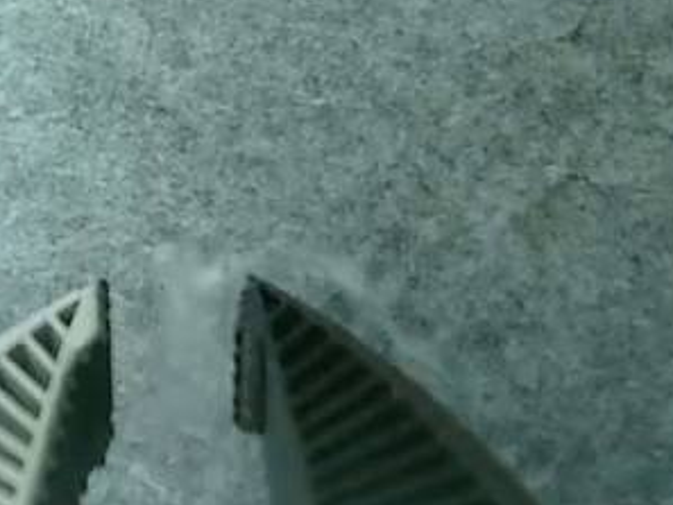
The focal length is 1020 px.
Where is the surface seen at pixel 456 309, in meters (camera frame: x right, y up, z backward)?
(0.021, -0.010, -0.192)

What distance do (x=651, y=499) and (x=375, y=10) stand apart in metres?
0.102

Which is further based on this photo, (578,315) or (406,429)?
(578,315)

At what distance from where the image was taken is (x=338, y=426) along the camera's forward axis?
0.345 feet

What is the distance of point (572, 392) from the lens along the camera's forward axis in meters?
0.191

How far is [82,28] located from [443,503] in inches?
5.40

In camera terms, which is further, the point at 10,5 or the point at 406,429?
the point at 10,5

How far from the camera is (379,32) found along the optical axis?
0.673 feet

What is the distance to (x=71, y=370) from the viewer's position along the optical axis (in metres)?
0.116

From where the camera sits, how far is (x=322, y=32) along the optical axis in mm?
204

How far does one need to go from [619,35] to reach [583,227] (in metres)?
0.042

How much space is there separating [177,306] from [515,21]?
89 mm

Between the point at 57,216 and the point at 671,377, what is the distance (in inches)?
4.48

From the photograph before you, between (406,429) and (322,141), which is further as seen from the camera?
(322,141)

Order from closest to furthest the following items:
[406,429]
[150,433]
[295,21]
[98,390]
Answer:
[406,429] < [98,390] < [150,433] < [295,21]

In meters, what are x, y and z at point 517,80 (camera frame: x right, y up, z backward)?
(0.035, 0.034, -0.205)

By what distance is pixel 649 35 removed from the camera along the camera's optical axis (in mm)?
211

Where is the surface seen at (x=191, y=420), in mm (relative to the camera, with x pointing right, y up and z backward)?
(-26, -29, -182)

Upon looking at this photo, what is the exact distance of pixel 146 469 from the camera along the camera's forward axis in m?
0.179

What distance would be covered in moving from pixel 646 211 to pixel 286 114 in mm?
69

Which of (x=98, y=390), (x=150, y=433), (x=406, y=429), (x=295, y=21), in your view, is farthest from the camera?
(x=295, y=21)

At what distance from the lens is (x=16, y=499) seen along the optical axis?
0.316 ft

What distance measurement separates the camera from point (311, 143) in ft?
0.649
